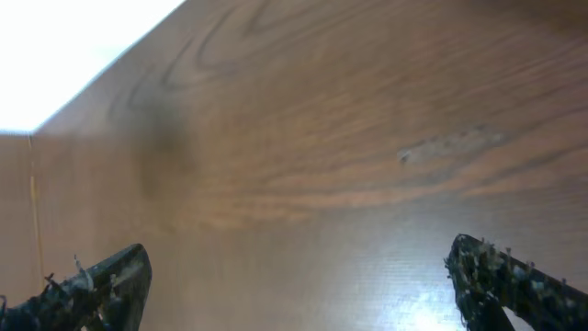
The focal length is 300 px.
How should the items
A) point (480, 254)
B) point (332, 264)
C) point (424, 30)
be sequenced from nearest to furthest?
point (480, 254) → point (424, 30) → point (332, 264)

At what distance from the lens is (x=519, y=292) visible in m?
0.065

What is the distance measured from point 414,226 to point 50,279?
3.210 feet

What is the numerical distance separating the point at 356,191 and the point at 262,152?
0.133 metres

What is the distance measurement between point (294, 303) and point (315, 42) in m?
0.302

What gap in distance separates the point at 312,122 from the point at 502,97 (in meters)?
0.175

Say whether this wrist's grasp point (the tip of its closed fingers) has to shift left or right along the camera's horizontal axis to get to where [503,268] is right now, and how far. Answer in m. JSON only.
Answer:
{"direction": "right", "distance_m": 0.051}

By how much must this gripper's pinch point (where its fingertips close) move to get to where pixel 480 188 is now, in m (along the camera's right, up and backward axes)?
(0.156, 0.014, -0.149)

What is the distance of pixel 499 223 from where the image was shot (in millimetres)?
237

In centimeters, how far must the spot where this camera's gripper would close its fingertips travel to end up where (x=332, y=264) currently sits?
24.4

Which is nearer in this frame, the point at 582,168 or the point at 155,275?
the point at 582,168

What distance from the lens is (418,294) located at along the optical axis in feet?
0.895

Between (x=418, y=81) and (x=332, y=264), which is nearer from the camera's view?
(x=418, y=81)

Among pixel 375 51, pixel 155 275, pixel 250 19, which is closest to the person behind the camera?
pixel 375 51

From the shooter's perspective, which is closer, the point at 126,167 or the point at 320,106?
the point at 320,106

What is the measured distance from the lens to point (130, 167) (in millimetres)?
563

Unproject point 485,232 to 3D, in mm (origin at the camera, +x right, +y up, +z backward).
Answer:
(159, -56, -242)

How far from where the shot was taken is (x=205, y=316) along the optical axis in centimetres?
44.7

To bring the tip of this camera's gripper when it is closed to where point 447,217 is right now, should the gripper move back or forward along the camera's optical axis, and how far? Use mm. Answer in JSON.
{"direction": "forward", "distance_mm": 163}

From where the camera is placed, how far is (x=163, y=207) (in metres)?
0.503

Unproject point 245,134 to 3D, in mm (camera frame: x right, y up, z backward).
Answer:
(-60, 39, -392)

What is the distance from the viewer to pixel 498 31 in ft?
0.771

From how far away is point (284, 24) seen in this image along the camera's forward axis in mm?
354

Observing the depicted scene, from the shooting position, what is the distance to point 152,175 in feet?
1.705

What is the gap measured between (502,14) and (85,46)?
24.39 inches

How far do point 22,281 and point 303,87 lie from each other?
1005 millimetres

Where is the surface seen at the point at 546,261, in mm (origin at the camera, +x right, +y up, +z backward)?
(191, -73, -221)
